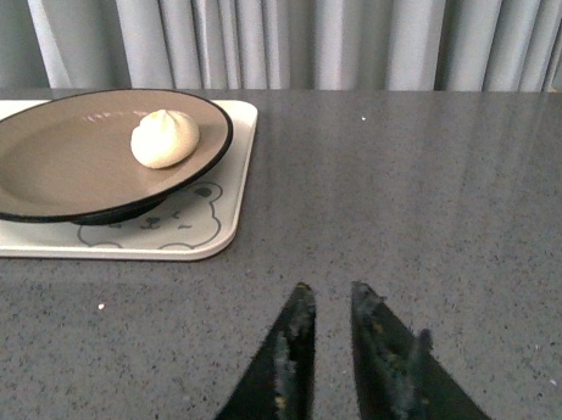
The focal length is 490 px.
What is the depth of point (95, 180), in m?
0.416
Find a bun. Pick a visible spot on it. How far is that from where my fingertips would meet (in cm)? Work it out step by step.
Where the fingertips would meet: at (319, 296), depth ≈ 10.0 cm
Bun: at (166, 139), depth ≈ 40.7 cm
Ahead = object depth − fingertip depth = 40.7 − 10.0 = 30.7 cm
Right of the fingertips ≈ -10.4 cm
Down from the fingertips ≈ -6.3 cm
Distance = √(ahead² + right² + down²) = √(30.7² + (-10.4)² + (-6.3)²) = 33.0 cm
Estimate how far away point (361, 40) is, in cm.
63.5
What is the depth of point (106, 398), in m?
0.266
